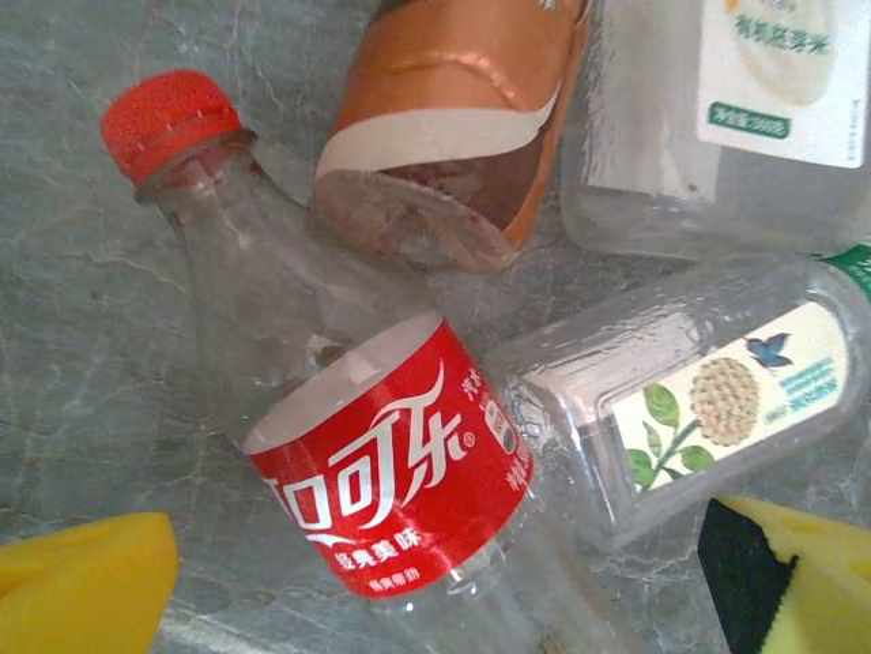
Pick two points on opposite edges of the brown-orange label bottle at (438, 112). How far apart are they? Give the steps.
Real span ≈ 5.2 cm
Endpoints: (346, 86), (554, 146)
Span in the image = √((554 − 346)² + (146 − 86)²) = 216 px
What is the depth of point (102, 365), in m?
0.154
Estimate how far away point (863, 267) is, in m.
0.173
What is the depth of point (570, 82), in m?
0.140
